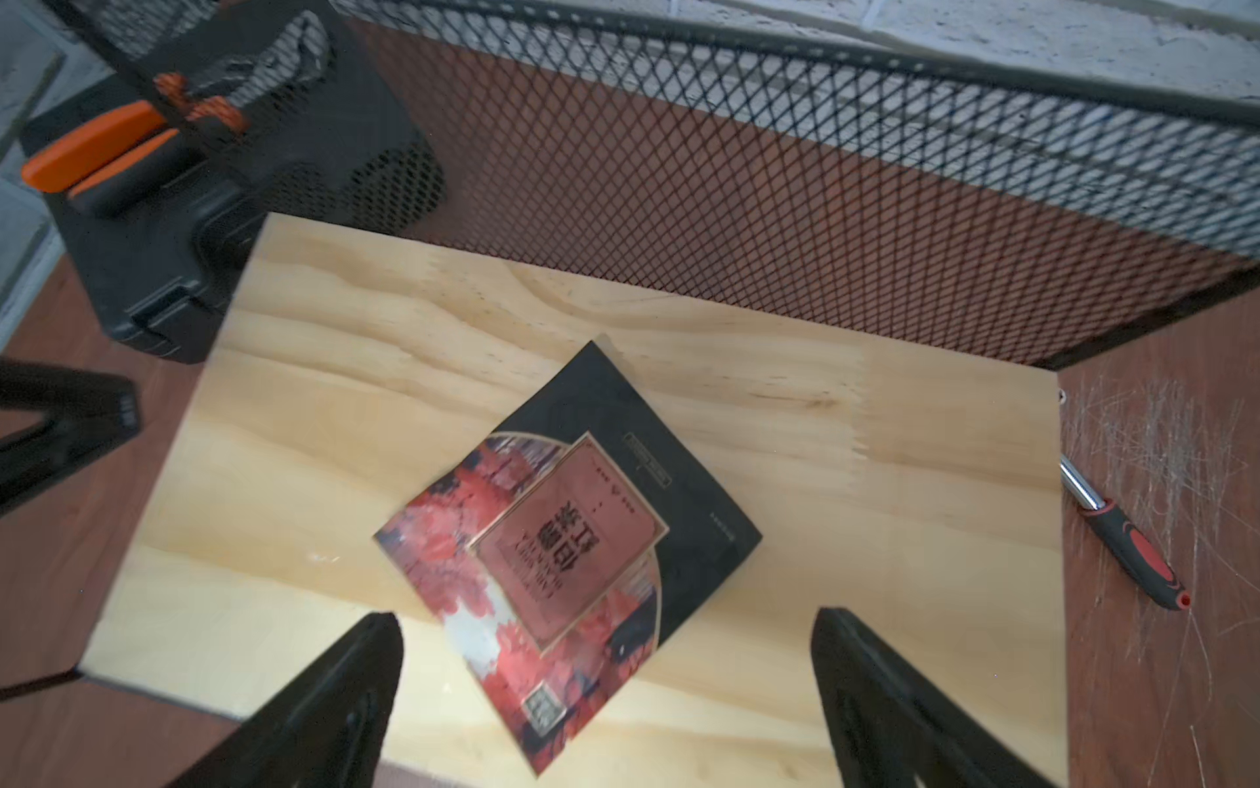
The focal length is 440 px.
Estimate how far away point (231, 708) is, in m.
0.129
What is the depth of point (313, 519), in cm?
14.0
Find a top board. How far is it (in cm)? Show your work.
Pixel: (818, 444)
Edges: (168, 458), (1064, 641)
Span in the image = √((1064 - 168)² + (641 - 458)²) = 914 px
Actual span ≈ 28.4 cm
Distance from the camera = focal length × actual span / span in the image = 440 × 28.4 / 914 = 13.7 cm
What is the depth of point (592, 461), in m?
0.141
